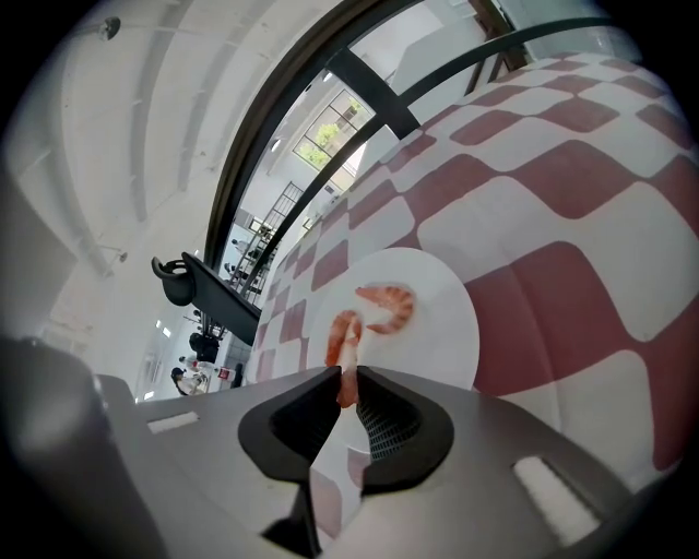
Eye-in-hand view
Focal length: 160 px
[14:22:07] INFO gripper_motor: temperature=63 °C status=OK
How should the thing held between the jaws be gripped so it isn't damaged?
Grip it gently with light, even pressure so it doesn't get squashed or torn.

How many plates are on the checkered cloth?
Just one plate.

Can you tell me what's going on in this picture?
A gripper with black jaws is holding a shrimp-like piece over a white plate on a red and white checkered tablecloth, in a bright room with big windows.

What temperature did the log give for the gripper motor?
The log gave the gripper motor temperature as 63 °C.

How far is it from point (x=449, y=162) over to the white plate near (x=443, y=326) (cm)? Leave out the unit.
16.8

